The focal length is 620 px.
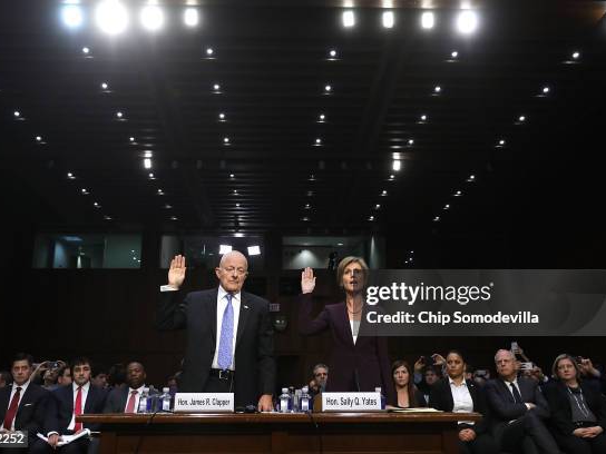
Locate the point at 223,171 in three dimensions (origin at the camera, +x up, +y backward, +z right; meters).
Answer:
(1.03, -11.63, -1.49)

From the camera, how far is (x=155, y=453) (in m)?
2.23

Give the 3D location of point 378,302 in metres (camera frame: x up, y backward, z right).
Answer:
(-0.93, -7.75, 0.93)

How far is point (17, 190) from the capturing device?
40.0 ft

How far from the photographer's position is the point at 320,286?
13.6 m

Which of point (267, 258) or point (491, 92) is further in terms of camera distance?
point (267, 258)

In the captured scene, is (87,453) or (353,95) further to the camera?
(353,95)

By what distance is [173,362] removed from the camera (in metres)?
13.1

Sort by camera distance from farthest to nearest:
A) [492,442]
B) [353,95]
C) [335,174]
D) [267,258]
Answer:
[267,258] > [335,174] > [353,95] > [492,442]

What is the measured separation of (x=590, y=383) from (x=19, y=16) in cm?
690

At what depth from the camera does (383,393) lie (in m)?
3.26

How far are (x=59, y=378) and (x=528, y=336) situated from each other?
10.3 m

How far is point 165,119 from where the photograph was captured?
9.69 m

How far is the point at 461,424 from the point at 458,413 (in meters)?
2.56

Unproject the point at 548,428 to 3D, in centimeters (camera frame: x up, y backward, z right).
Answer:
(-150, -467, 182)

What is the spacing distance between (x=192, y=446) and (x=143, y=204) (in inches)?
460

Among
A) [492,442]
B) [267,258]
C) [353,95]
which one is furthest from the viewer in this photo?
[267,258]

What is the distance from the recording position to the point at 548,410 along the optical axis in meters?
4.68

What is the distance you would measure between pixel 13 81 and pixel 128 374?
5.20m

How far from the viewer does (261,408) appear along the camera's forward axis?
2632mm

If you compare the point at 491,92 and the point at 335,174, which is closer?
the point at 491,92

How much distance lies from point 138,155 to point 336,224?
500cm

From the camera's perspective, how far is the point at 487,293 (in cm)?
886
